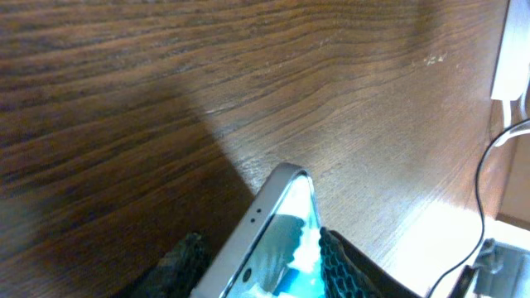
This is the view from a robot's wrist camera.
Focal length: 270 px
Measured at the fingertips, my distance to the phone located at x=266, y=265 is 2.2 cm.
